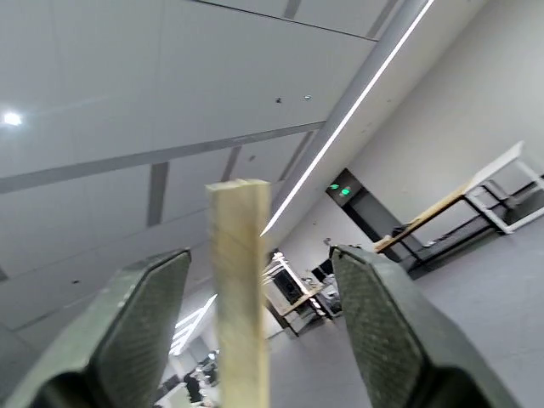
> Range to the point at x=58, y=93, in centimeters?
131.4 centimeters
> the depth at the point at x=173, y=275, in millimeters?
86 millimeters
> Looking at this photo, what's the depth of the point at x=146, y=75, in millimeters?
1503 millimeters
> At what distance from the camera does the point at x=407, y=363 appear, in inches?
2.2 inches
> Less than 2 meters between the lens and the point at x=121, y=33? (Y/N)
Y
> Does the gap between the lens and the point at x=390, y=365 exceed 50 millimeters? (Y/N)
Y
